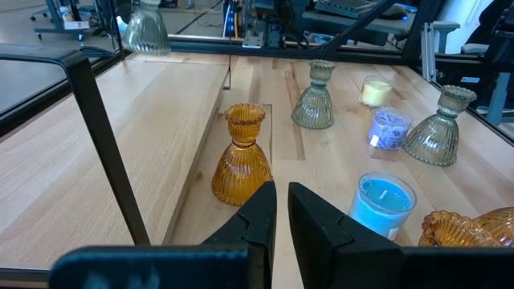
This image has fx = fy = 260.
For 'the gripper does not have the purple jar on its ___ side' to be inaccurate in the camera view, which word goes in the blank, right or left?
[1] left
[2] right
[2] right

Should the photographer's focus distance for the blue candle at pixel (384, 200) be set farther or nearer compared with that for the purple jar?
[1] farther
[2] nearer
[2] nearer

